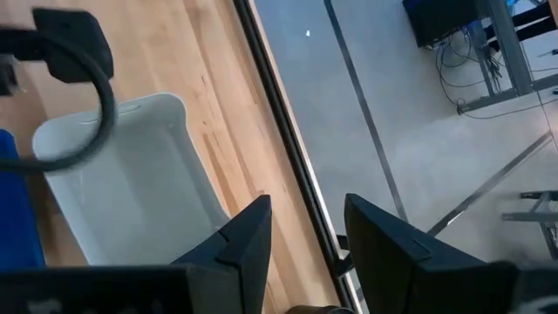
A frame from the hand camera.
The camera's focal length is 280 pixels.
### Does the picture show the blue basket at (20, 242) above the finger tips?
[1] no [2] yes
1

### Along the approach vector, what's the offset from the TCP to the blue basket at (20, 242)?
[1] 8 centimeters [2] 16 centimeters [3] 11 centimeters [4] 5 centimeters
2

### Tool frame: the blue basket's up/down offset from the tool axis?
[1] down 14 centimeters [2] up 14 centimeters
1

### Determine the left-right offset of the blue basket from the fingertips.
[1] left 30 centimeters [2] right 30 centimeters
1

